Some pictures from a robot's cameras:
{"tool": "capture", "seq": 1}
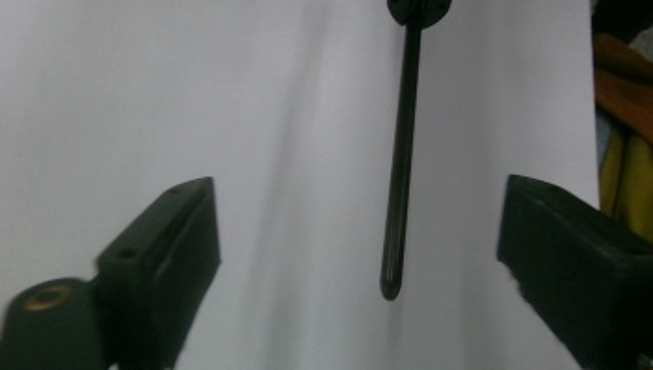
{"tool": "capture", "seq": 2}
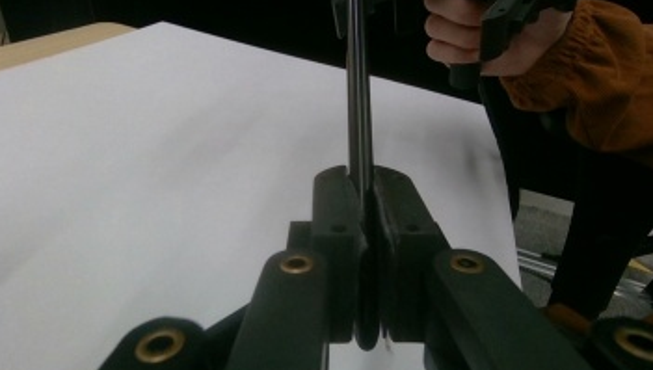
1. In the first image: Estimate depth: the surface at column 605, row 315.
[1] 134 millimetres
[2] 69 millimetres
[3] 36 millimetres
2
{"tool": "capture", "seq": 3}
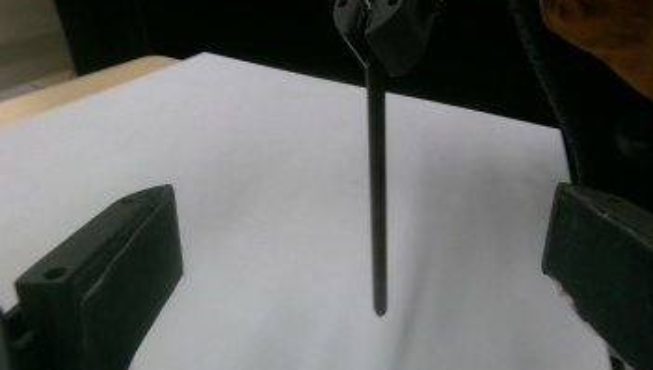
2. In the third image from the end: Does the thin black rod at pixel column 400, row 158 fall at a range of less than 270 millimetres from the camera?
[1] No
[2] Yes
2
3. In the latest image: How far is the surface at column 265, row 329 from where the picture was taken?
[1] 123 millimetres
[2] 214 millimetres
2
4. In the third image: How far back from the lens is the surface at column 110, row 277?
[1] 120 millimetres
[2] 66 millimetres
2
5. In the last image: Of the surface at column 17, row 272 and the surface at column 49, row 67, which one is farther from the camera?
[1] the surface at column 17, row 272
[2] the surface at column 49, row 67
2
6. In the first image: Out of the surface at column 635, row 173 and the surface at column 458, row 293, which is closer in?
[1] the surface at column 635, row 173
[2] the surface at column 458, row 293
2
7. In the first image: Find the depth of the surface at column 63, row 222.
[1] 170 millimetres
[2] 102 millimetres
1
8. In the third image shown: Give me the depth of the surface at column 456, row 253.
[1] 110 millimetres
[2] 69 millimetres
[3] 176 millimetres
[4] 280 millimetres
4
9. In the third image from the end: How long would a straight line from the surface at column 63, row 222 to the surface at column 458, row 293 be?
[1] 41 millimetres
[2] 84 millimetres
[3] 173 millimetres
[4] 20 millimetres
3
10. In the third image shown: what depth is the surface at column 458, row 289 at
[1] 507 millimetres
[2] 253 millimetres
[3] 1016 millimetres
2
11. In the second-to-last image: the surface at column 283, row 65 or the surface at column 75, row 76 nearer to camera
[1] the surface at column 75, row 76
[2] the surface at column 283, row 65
1
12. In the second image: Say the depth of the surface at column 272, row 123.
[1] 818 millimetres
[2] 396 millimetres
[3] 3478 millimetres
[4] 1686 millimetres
2
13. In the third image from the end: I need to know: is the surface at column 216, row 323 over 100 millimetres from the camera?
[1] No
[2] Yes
2
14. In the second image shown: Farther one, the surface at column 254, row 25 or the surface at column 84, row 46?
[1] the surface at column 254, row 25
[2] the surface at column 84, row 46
1
